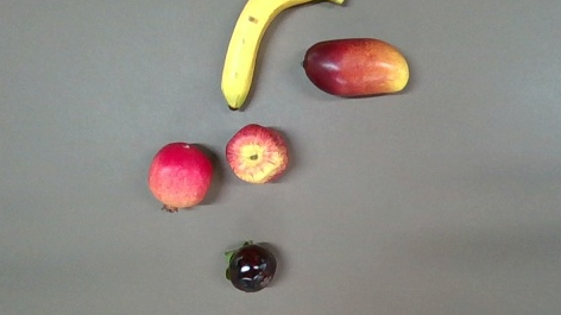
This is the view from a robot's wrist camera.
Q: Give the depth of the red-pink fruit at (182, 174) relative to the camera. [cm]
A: 53.5cm
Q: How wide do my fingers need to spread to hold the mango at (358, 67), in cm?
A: 6.3cm
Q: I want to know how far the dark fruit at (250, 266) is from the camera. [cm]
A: 56.8cm
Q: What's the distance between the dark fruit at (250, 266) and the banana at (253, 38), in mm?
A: 273mm
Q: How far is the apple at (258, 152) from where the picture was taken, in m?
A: 0.529m
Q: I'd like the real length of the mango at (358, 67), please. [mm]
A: 122mm
